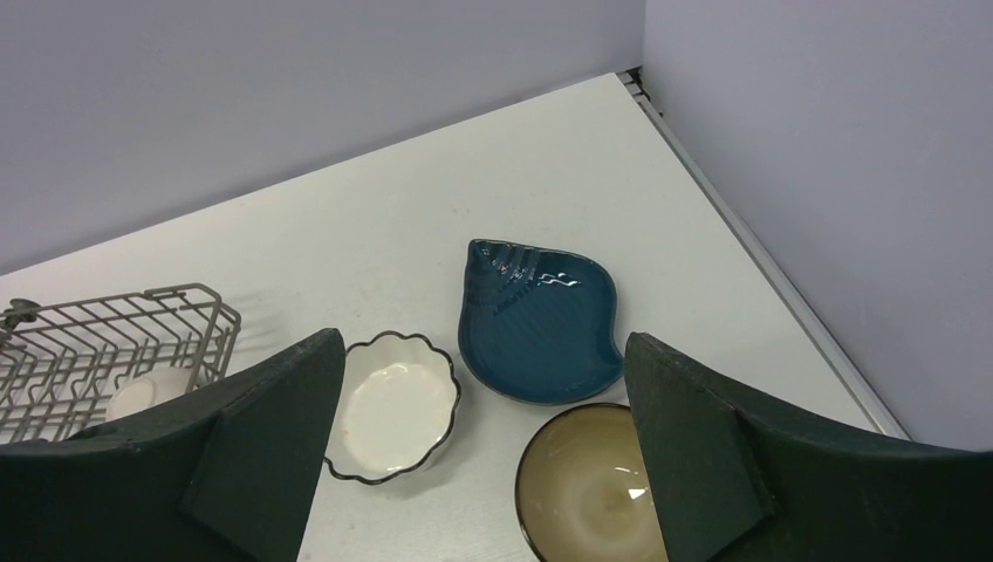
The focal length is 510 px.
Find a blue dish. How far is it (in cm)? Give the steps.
Location: (539, 297)
Edges: (461, 316), (611, 332)
Size in pixels = sqrt((611 - 461)**2 + (332 - 316)**2) = 151 px
Actual size ~ 14.6 cm
Distance = focal length * actual size / size in pixels = 510 * 14.6 / 151 = 49.3 cm
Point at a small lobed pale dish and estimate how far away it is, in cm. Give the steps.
Location: (402, 391)
Edges: (380, 483), (412, 335)
Size in pixels = sqrt((412 - 380)**2 + (483 - 335)**2) = 151 px
Actual size ~ 13.4 cm
Distance = focal length * actual size / size in pixels = 510 * 13.4 / 151 = 45.3 cm
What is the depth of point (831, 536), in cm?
6.1
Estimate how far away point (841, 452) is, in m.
0.060
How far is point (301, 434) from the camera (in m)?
0.115
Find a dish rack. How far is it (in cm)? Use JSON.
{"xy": [84, 344], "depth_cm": 62.1}
